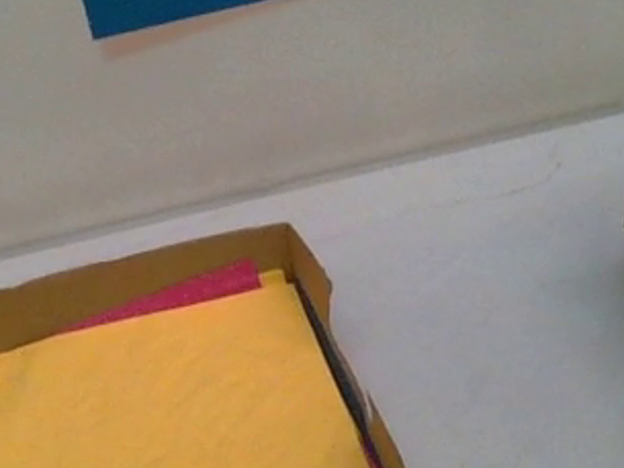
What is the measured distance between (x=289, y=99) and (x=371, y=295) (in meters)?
0.190

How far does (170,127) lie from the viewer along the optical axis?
0.606m

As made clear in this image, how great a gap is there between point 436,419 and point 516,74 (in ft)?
1.128

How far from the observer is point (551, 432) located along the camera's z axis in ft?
1.334

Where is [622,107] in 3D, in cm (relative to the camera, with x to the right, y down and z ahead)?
(25.0, -10.0, 70.2)

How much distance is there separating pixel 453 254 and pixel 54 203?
0.987ft

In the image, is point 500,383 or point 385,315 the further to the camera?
point 385,315

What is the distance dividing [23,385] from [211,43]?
0.910ft

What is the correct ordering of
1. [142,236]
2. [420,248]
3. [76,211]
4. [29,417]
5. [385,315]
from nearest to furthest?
[29,417] → [385,315] → [420,248] → [142,236] → [76,211]

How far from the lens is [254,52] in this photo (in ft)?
1.949

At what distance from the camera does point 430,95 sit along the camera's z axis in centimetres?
65.6

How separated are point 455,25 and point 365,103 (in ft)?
0.276

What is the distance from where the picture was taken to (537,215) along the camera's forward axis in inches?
21.96

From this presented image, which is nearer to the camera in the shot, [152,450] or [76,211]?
[152,450]

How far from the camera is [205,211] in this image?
0.639m

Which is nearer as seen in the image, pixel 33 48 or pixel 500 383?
pixel 500 383

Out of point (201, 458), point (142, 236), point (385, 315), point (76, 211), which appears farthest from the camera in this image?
point (76, 211)

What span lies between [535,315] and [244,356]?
16.9cm

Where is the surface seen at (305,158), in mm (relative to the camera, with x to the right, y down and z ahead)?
(-6, -59, 653)

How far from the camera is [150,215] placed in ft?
2.090

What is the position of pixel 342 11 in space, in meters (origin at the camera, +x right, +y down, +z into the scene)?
(0.020, -0.156, 0.598)

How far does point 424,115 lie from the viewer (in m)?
0.663

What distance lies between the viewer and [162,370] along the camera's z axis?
442 millimetres
